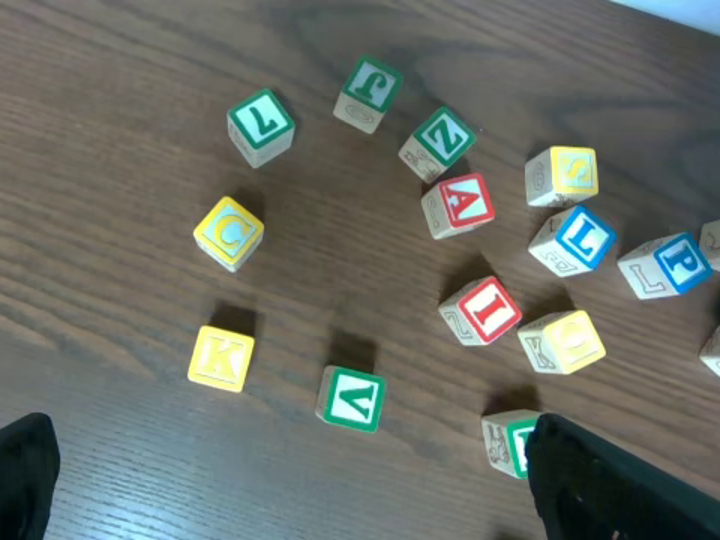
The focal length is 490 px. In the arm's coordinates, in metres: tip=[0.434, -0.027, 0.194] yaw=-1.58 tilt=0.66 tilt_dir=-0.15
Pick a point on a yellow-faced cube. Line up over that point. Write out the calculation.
Yellow-faced cube: pixel (222, 347)
Spot straight below the gripper: (249, 390)
Offset right in the picture ≈ -0.016 m
Offset up in the picture ≈ 0.025 m
Picture right, in the arm's axes = (cos(yaw), sin(yaw)) = (cos(-1.58), sin(-1.58)) = (-0.009, -1.000)
Picture up, in the arm's axes = (-sin(yaw), cos(yaw)) = (1.000, -0.009)
Move = offset right * picture right + offset up * picture up = -0.016 * (-0.009, -1.000) + 0.025 * (1.000, -0.009) = (0.025, 0.016) m
New position = tip + move = (0.434, -0.027) + (0.025, 0.016) = (0.459, -0.011) m
Distance to move = sqrt(0.025^2 + 0.016^2) = 0.030 m
Lined up before the move (within 0.02 m)? 0.030 >= 0.02, so no
